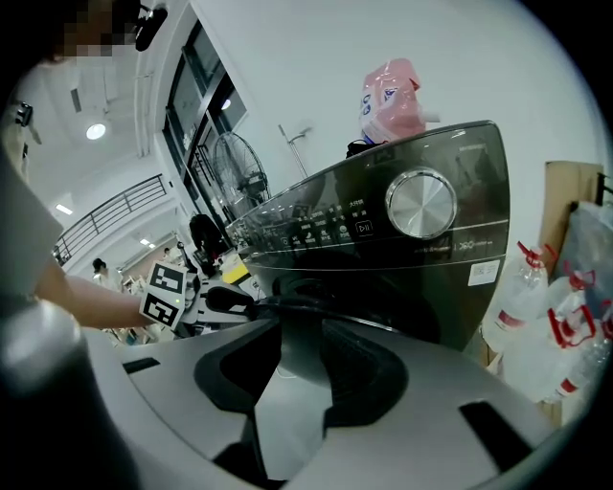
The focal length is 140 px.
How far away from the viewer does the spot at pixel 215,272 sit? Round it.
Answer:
approximately 3.43 meters
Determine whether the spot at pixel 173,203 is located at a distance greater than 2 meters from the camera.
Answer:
yes
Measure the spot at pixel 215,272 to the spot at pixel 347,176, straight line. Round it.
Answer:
approximately 4.10 meters
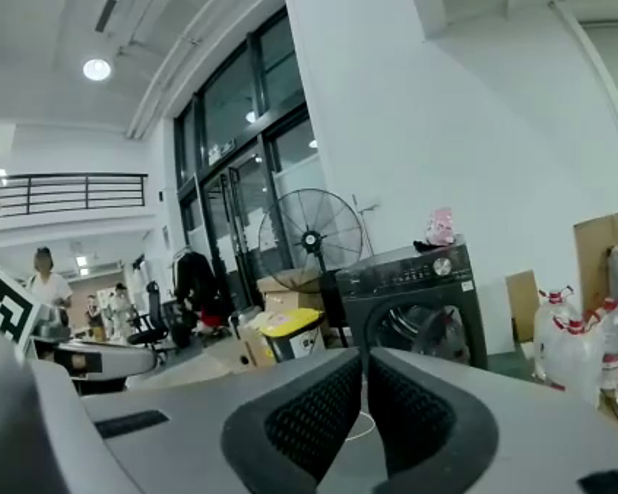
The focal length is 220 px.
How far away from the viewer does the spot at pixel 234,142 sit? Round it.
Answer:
approximately 2.91 meters
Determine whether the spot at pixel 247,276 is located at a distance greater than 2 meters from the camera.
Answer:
yes
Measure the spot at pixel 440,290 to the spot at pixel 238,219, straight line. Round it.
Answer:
approximately 2.85 meters
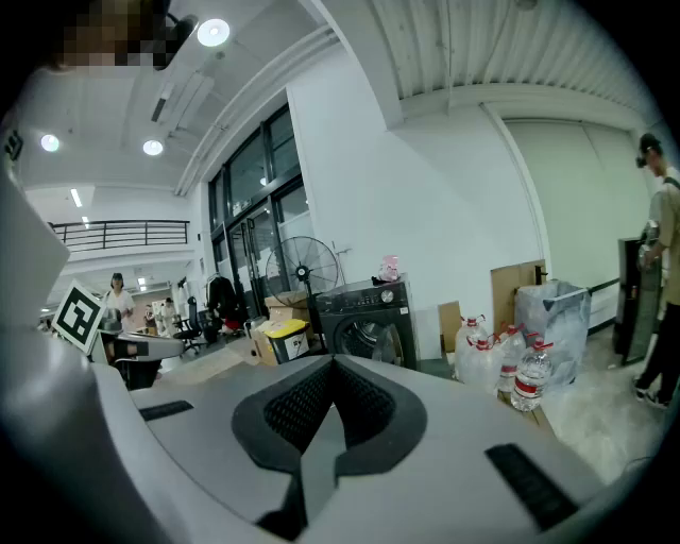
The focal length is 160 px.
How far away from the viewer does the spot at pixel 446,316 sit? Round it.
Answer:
approximately 1.29 meters
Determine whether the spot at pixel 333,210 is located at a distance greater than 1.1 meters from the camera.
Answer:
yes
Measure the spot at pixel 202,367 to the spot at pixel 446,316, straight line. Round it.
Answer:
approximately 3.45 meters
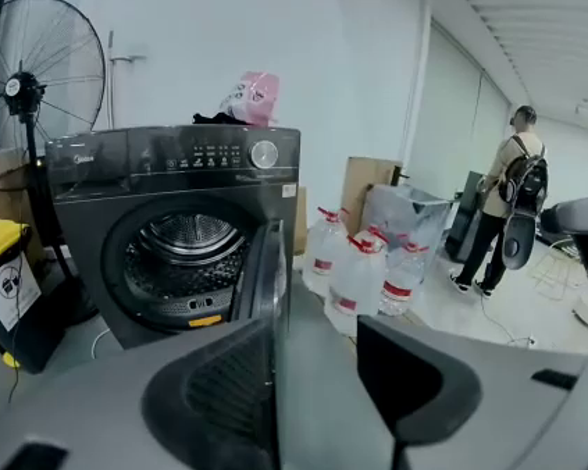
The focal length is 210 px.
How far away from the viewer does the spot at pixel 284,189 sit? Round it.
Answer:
approximately 0.53 meters
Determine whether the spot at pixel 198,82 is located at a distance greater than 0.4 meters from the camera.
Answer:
yes
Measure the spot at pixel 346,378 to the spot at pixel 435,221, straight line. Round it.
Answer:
approximately 1.23 meters
